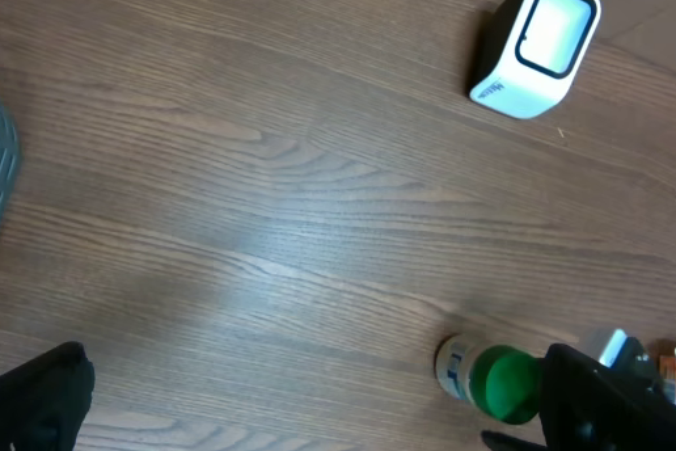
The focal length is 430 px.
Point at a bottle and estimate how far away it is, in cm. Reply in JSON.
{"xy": [488, 372], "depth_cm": 36.9}
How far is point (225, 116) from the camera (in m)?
0.42
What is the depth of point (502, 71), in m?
0.44
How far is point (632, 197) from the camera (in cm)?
53.9
